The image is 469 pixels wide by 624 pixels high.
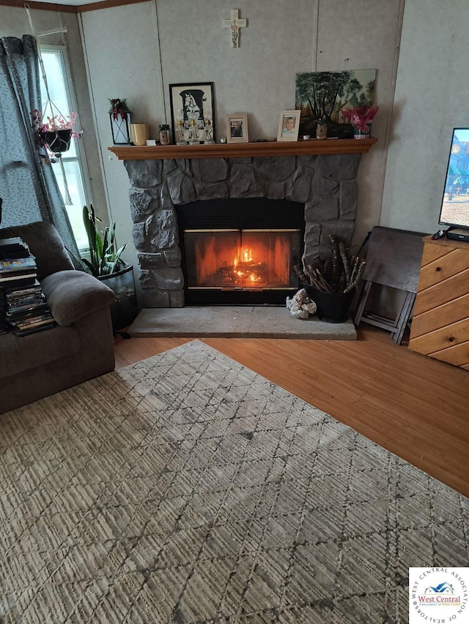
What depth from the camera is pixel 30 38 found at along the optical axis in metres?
2.94

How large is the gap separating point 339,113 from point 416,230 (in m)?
0.97

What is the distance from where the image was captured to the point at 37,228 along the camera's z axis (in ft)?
9.77

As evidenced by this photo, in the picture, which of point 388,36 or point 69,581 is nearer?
point 69,581

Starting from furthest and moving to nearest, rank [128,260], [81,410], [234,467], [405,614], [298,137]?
[128,260] → [298,137] → [81,410] → [234,467] → [405,614]

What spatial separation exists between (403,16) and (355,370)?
2239 mm

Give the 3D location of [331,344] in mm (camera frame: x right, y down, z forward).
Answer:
(684, 232, 3121)

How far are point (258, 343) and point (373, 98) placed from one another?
184cm

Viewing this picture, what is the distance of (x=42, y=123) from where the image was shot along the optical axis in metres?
3.14

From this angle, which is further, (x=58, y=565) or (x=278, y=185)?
(x=278, y=185)

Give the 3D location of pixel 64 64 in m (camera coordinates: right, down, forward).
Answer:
(-1.26, -1.85, 3.30)

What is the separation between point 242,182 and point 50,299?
163cm

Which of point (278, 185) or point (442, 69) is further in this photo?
point (278, 185)

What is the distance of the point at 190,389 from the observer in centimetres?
264

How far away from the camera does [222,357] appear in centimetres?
299

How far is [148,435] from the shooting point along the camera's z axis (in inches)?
88.4

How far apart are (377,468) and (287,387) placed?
30.5 inches

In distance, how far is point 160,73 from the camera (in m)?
3.19

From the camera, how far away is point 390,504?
179 centimetres

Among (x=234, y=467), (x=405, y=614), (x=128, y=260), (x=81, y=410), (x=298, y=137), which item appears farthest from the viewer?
(x=128, y=260)

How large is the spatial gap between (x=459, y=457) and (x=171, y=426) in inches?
55.0

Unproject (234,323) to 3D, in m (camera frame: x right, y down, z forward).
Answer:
(0.00, 0.09, 3.40)

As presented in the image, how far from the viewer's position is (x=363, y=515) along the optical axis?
1745 millimetres
